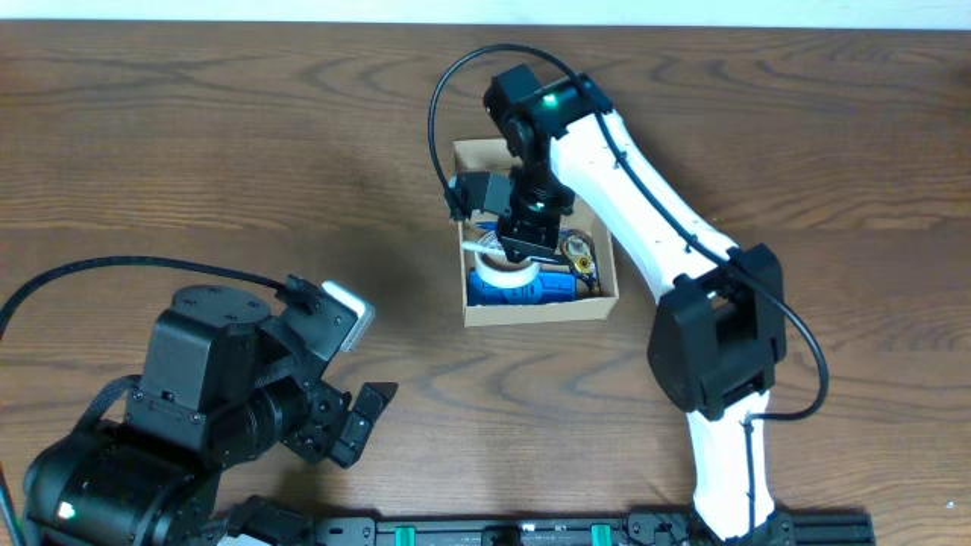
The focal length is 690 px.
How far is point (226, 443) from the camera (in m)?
0.441
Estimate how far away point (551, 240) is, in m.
0.755
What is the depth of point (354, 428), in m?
0.529
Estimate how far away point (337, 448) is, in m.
0.539
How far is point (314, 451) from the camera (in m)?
0.522
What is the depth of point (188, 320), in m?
0.393
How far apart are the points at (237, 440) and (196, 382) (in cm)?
7.3
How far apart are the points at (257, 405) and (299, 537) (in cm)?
27.8
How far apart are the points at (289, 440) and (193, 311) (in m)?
0.166
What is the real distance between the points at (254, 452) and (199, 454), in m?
0.072
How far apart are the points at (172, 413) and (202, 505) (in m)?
0.056
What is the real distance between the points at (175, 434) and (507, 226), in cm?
42.8
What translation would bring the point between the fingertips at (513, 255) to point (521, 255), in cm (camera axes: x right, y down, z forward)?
0.8, 0.0, -1.7
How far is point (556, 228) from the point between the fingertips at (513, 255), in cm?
10.4
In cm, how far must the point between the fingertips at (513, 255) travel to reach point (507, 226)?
10.7
